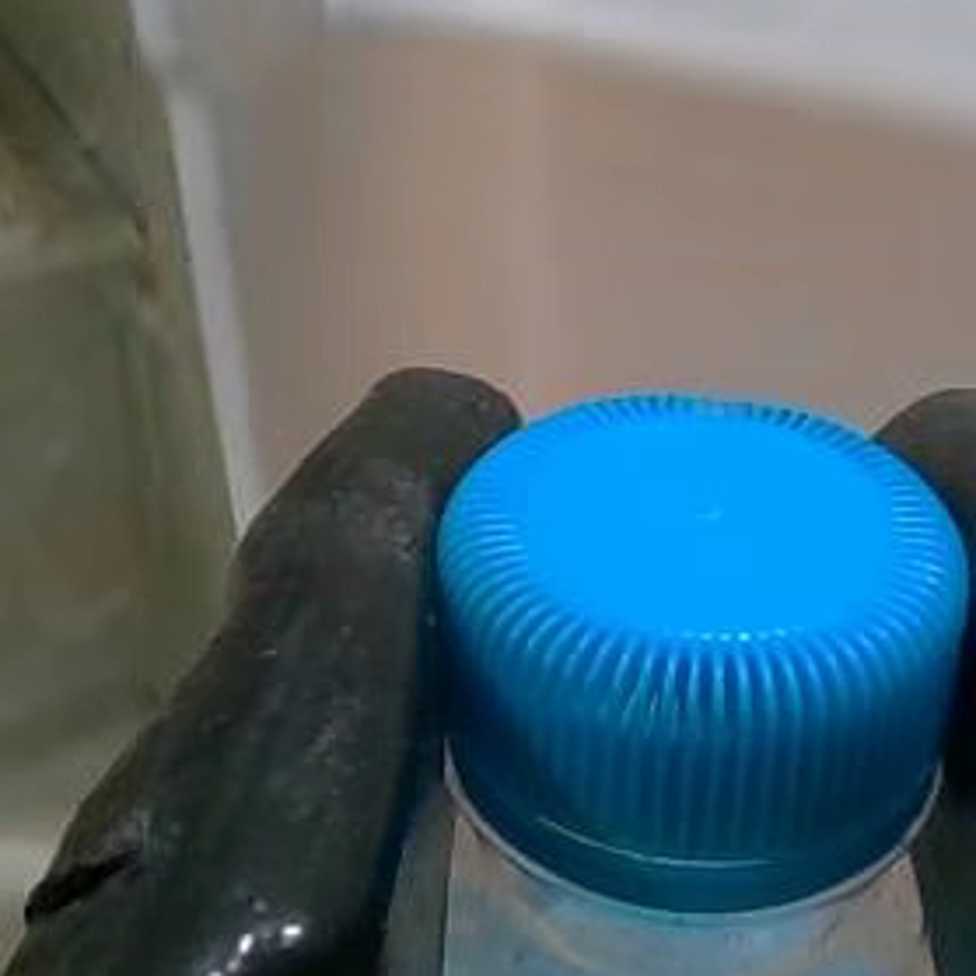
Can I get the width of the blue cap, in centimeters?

Roughly 2.6 centimetres.

